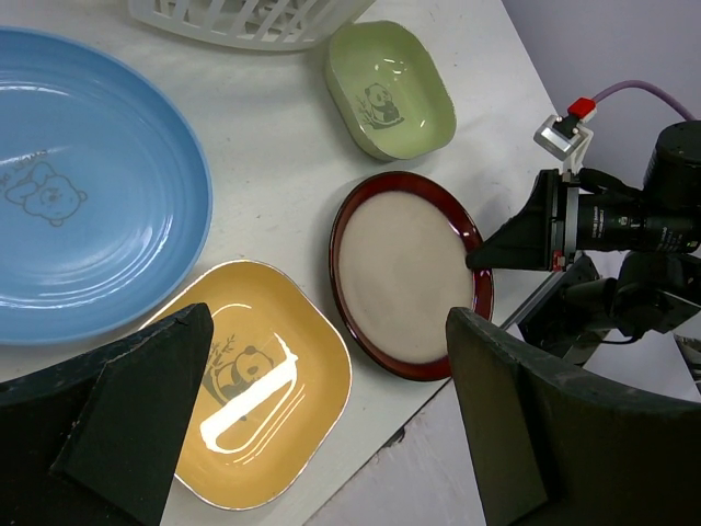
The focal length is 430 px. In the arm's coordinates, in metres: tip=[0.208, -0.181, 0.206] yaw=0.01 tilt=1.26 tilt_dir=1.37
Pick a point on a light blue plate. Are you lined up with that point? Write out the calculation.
Light blue plate: at (105, 185)
Spot straight below the gripper: (189, 360)
Gap right in the picture ≈ -0.072 m
Gap up in the picture ≈ 0.114 m
Picture right, in the arm's axes = (cos(yaw), sin(yaw)) = (cos(0.01), sin(0.01)) = (1.000, 0.010)
Picture up, in the arm's axes = (-sin(yaw), cos(yaw)) = (-0.010, 1.000)
Move = gap right × picture right + gap up × picture up = -0.072 × (1.000, 0.010) + 0.114 × (-0.010, 1.000) = (-0.073, 0.113) m
Target = tip + move = (0.208, -0.181) + (-0.073, 0.113) = (0.135, -0.068) m
Length of the move = √((-0.073)² + 0.113²) = 0.135 m
Lined up (within 0.02 m)? 0.135 ≥ 0.02, so no
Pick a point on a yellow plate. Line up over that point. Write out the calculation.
Yellow plate: at (276, 382)
Spot straight below the gripper: (189, 360)
Gap right in the picture ≈ 0.067 m
Gap up in the picture ≈ -0.013 m
Picture right, in the arm's axes = (cos(yaw), sin(yaw)) = (cos(0.01), sin(0.01)) = (1.000, 0.010)
Picture up, in the arm's axes = (-sin(yaw), cos(yaw)) = (-0.010, 1.000)
Move = gap right × picture right + gap up × picture up = 0.067 × (1.000, 0.010) + (-0.013) × (-0.010, 1.000) = (0.067, -0.012) m
Target = tip + move = (0.208, -0.181) + (0.067, -0.012) = (0.275, -0.193) m
Length of the move = √(0.067² + (-0.012)²) = 0.068 m
Lined up before moving (within 0.02 m)? 0.068 ≥ 0.02, so no
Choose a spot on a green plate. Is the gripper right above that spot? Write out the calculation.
Green plate: at (383, 79)
Spot straight below the gripper: (189, 360)
Gap right in the picture ≈ 0.167 m
Gap up in the picture ≈ 0.310 m
Picture right, in the arm's axes = (cos(yaw), sin(yaw)) = (cos(0.01), sin(0.01)) = (1.000, 0.010)
Picture up, in the arm's axes = (-sin(yaw), cos(yaw)) = (-0.010, 1.000)
Move = gap right × picture right + gap up × picture up = 0.167 × (1.000, 0.010) + 0.310 × (-0.010, 1.000) = (0.164, 0.312) m
Target = tip + move = (0.208, -0.181) + (0.164, 0.312) = (0.372, 0.131) m
Length of the move = √(0.164² + 0.312²) = 0.352 m
Lined up (within 0.02 m)? 0.352 ≥ 0.02, so no
